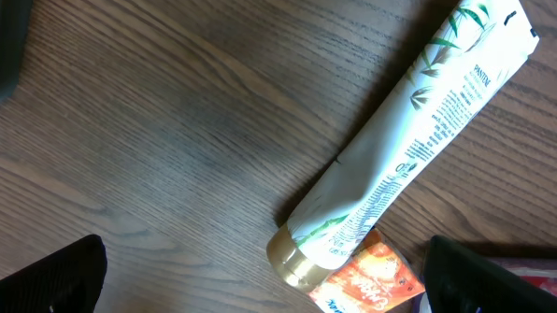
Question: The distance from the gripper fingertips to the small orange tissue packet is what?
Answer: around 17.0 centimetres

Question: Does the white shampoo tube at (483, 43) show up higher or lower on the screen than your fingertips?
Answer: higher

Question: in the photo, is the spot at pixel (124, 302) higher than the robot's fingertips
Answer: no

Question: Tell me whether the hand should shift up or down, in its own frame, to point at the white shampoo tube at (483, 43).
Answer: up

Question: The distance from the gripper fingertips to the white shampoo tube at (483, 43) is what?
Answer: around 15.5 centimetres

